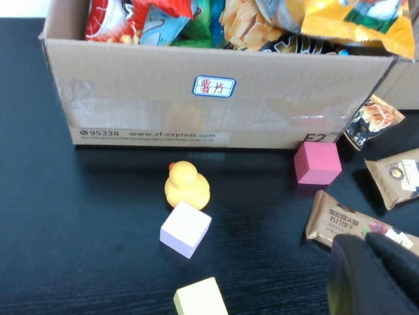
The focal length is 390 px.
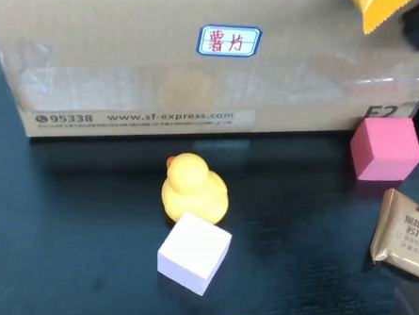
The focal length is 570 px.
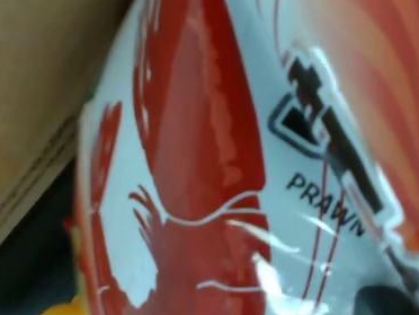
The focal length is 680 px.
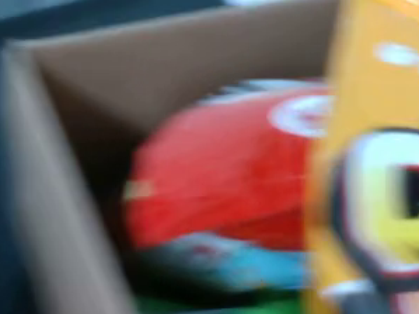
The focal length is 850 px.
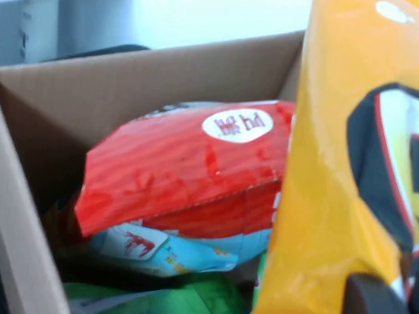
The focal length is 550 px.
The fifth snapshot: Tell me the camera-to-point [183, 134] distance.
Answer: 30.1 cm
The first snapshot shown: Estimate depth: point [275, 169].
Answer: 47.4 cm
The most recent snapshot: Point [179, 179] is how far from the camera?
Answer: 28.5 cm
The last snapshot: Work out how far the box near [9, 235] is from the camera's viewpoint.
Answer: 29.4 cm
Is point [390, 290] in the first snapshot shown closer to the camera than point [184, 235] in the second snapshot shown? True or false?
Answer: true
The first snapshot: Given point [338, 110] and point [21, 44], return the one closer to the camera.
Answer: point [338, 110]
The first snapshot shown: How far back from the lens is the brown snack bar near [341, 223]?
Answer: 42.9 cm
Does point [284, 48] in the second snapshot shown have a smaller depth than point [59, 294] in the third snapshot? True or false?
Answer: false
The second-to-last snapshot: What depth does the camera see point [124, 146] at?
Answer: 49.2 cm
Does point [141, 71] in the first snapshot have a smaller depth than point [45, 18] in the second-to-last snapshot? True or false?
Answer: true
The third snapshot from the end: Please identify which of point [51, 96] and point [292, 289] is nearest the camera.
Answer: point [292, 289]
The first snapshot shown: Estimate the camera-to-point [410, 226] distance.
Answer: 45.8 cm
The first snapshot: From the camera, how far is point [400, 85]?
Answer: 49.3 cm
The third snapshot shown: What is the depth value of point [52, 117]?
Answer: 21.8 cm
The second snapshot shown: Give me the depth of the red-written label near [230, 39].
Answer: 36.8 cm
